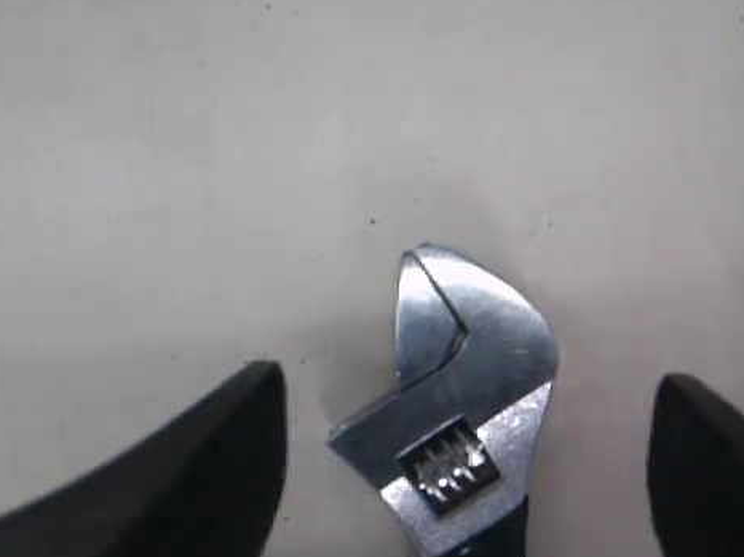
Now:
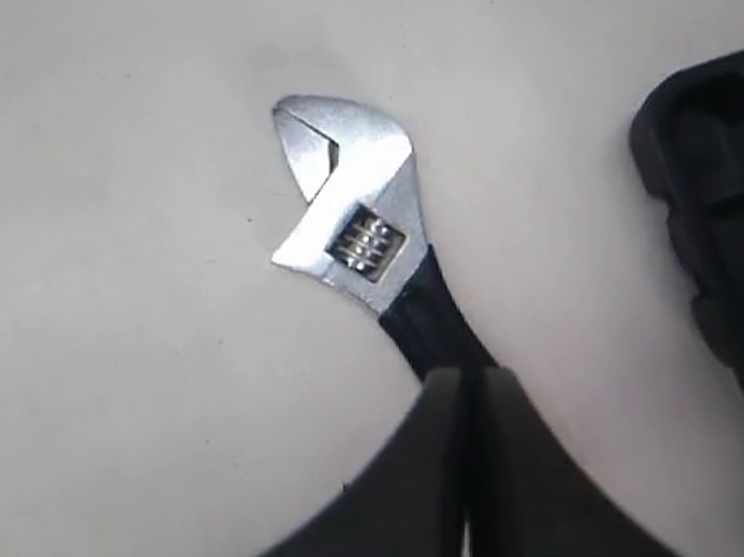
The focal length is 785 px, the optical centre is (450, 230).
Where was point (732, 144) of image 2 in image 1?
out of view
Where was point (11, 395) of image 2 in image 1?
[54, 346]
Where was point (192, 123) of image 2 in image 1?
[346, 71]
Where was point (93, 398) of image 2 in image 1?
[149, 375]
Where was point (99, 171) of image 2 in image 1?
[223, 102]
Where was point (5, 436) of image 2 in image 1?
[35, 394]
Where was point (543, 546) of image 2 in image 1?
on the gripper
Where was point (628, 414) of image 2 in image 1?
out of view
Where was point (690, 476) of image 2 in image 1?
out of view
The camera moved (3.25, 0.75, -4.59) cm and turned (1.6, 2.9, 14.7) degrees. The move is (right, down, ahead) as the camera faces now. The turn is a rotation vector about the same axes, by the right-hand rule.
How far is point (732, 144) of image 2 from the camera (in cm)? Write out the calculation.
In image 1: out of view, so can't triangulate
Estimated depth ≈ 21.5 cm
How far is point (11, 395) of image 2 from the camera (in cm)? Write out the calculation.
In image 1: (54, 346)
Lens distortion: small
With the camera's turn undone = (54, 346) rotated by (-1.6, -2.9, -14.7) degrees = (48, 477)
Parallax in y = 477 - 395 = 82 px
Pixels from centre = 477 - 230 = 247 px
Depth = (focal length * move down - pixels from centre * move ahead) / parallax = (785 * 0.75 - 247 * (-4.59)) / 82 = (588.75 - (-1133.73)) / 82 = 1722.48 / 82 = 21.0 cm
